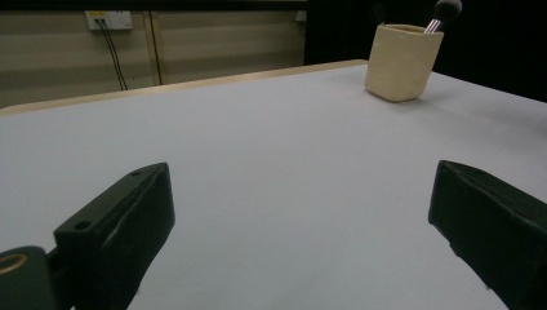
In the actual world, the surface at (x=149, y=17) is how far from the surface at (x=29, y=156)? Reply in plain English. The distance separating the surface at (x=149, y=17) and the surface at (x=29, y=156) is roughly 1.264 meters.
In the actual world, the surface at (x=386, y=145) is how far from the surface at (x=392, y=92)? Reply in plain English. The distance separating the surface at (x=386, y=145) and the surface at (x=392, y=92) is roughly 0.152 meters.
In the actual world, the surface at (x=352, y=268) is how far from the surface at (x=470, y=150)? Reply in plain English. The distance separating the surface at (x=352, y=268) and the surface at (x=470, y=150) is roughly 0.257 meters.
